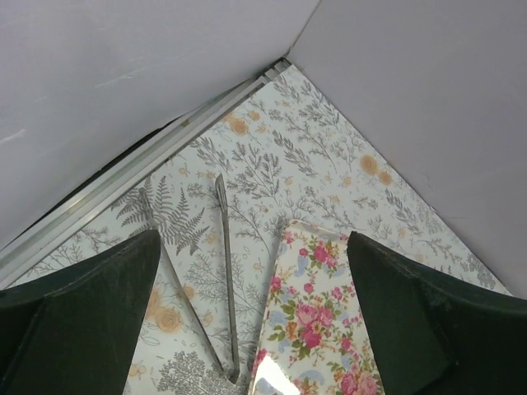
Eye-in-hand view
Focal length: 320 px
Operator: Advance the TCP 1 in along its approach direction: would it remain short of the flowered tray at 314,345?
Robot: Yes.
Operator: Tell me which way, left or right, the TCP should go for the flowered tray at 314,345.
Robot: Right, I think.
